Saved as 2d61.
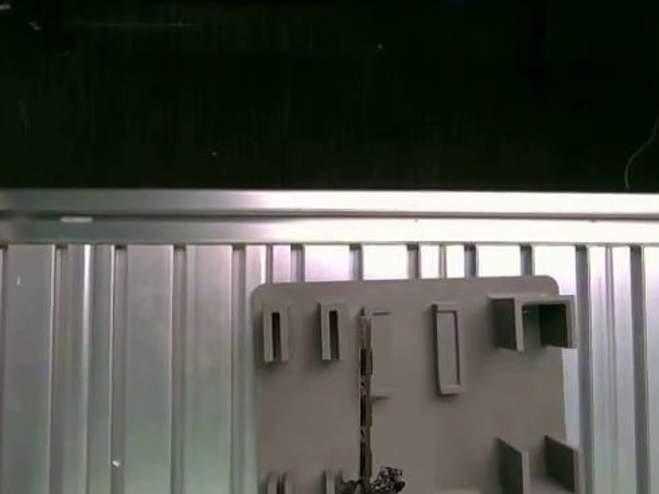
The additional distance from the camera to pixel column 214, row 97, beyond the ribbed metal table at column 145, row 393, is 831 millimetres.
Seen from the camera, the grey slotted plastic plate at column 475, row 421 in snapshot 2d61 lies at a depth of 347 millimetres.
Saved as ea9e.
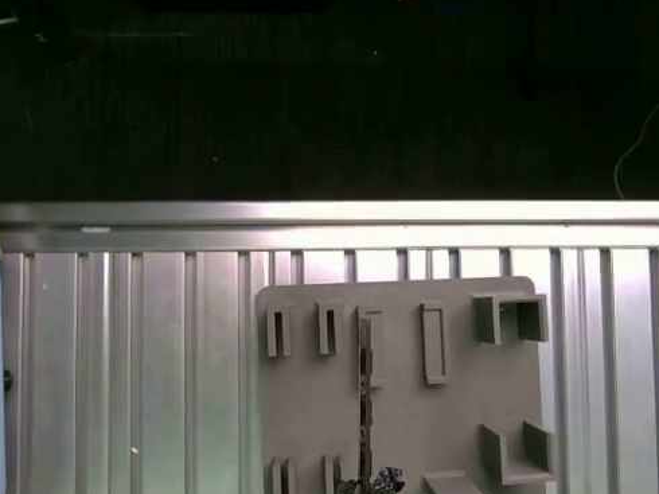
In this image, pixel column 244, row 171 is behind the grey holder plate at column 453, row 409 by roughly 794 millimetres.
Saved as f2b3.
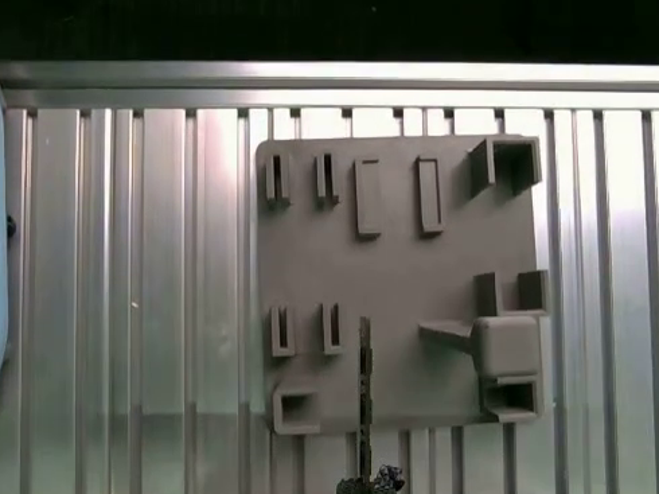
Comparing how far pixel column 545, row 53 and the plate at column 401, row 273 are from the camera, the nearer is the plate at column 401, row 273.
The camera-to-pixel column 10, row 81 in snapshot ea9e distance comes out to 1171 millimetres.
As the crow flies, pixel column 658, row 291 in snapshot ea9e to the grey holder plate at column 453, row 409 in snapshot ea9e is 186 millimetres.
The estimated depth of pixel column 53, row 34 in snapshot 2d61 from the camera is 1183 millimetres.
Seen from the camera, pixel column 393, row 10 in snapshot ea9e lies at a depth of 1238 millimetres.
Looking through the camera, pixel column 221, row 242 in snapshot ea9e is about 396 millimetres away.
